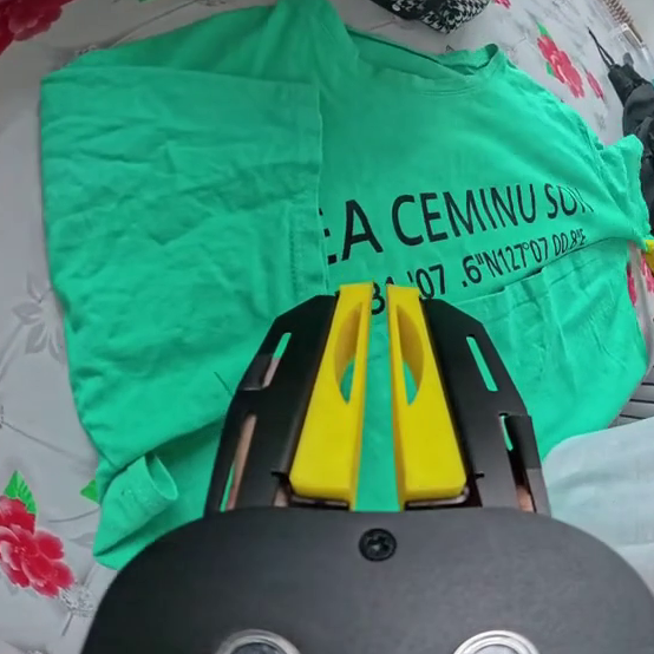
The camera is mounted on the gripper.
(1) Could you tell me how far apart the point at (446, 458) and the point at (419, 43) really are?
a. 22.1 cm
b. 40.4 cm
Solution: b
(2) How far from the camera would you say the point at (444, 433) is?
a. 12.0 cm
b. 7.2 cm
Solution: b
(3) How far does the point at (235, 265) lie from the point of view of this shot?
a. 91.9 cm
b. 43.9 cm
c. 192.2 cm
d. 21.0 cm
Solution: d
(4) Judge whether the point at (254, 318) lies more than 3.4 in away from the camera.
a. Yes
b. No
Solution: a
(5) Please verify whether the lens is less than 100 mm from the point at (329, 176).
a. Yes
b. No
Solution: b
